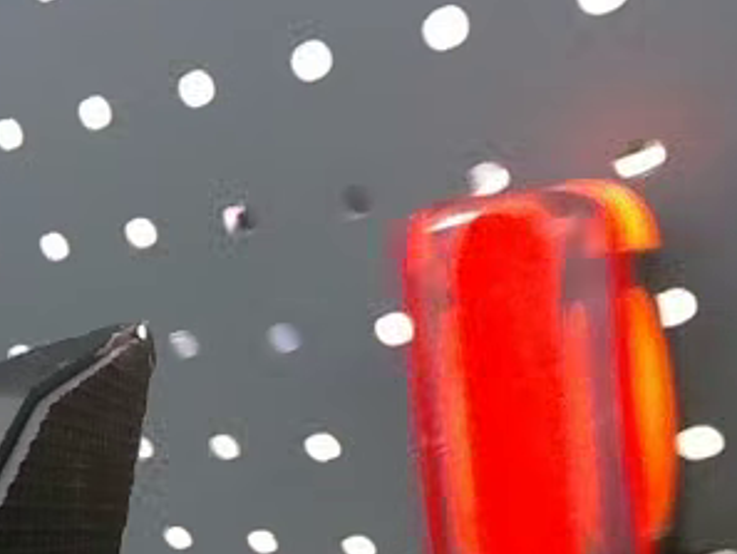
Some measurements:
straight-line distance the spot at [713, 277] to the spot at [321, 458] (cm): 9
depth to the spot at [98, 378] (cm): 9
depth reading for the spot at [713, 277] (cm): 15
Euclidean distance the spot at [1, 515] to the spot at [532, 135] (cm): 11
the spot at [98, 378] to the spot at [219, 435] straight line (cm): 12
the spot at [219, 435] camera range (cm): 21
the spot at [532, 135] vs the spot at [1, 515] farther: spot at [532, 135]
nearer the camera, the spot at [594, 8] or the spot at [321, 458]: spot at [594, 8]
